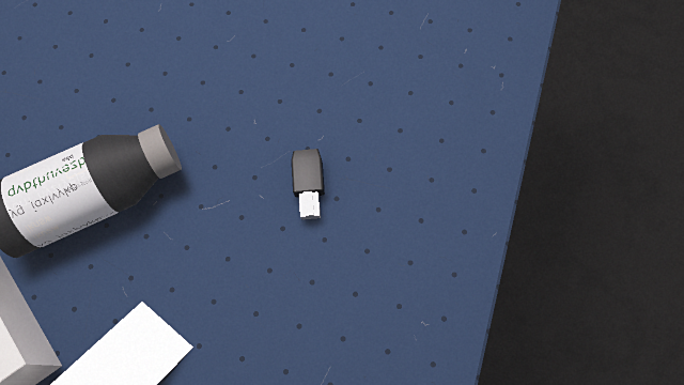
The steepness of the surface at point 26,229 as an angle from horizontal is 49 deg.
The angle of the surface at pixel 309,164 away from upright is 90 deg.
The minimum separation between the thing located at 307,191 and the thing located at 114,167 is 6.6cm.
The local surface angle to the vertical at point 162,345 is 70 deg.
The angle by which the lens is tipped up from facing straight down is 16 deg.
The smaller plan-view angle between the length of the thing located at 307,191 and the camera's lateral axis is 86 deg.
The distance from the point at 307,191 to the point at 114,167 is 11.1cm.
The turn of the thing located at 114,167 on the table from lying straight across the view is 25 deg.
